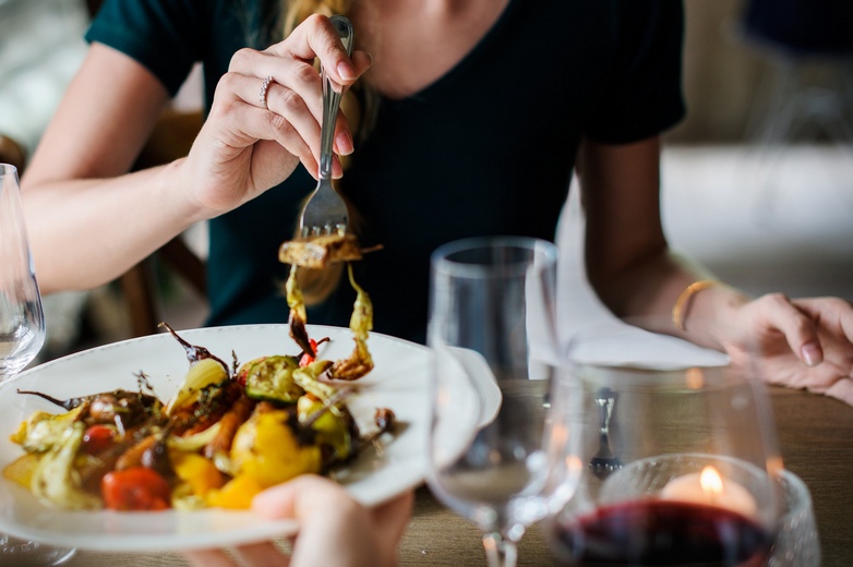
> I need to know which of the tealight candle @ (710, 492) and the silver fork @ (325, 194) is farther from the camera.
It's the silver fork.
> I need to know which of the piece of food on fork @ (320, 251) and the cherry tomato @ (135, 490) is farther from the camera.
It's the piece of food on fork.
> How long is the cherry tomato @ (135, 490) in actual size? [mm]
Roughly 38 mm at its longest.
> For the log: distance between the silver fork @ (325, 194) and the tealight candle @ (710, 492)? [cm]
Around 35.4 cm.
